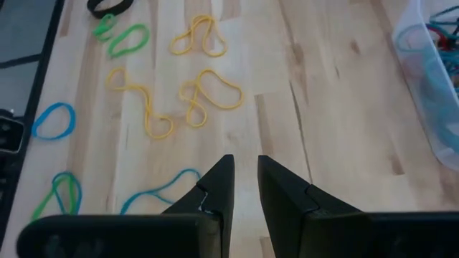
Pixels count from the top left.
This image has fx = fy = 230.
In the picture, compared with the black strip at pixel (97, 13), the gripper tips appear lower.
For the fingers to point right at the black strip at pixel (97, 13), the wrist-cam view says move up.
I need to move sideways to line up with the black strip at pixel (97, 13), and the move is 22.7 cm to the left.
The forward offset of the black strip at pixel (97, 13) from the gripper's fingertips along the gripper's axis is 32.9 cm.
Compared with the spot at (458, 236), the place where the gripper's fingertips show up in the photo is higher.
